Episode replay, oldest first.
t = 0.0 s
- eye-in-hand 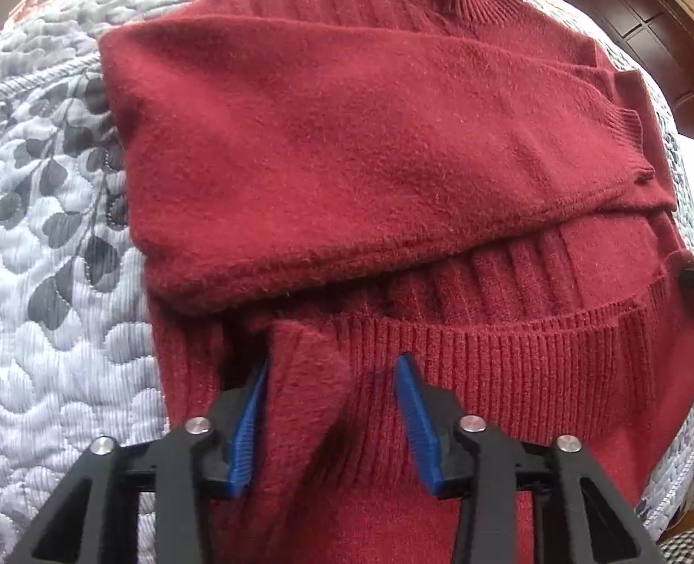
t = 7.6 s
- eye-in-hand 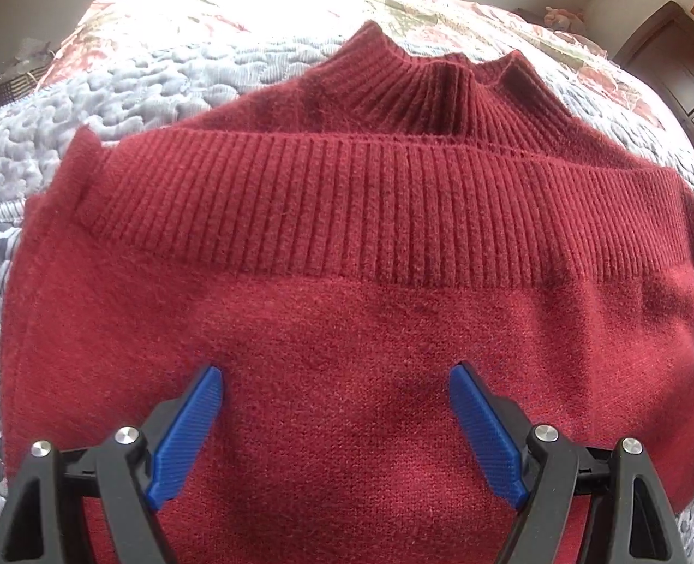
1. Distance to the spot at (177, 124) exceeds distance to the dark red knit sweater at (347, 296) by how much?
2.7 centimeters
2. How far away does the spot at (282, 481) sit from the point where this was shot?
9.3 centimeters
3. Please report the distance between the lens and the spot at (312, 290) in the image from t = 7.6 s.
11.6 centimeters
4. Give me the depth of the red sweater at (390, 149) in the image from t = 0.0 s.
13.1 centimeters
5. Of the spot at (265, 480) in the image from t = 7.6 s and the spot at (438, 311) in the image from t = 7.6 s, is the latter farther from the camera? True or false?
True
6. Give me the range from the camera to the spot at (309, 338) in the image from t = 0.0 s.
10.5 centimeters
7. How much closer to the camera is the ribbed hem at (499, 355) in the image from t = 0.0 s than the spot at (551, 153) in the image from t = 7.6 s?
2.4 centimeters
